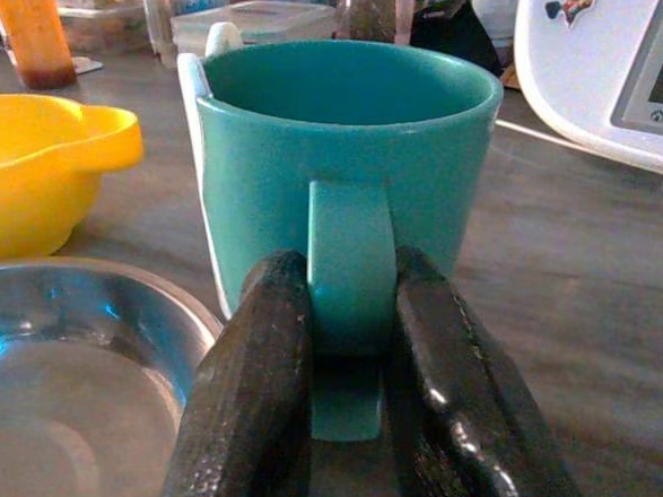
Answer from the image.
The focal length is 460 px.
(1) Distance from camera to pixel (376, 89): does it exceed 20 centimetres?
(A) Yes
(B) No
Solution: (B)
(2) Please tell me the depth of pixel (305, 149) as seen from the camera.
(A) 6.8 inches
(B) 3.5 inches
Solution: (B)
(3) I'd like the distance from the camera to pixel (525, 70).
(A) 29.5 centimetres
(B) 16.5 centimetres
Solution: (A)
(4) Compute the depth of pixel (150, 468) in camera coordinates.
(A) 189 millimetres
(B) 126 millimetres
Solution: (B)
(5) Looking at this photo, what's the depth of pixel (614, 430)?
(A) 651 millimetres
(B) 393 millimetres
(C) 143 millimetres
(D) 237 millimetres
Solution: (C)
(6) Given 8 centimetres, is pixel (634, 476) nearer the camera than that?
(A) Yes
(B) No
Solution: (B)
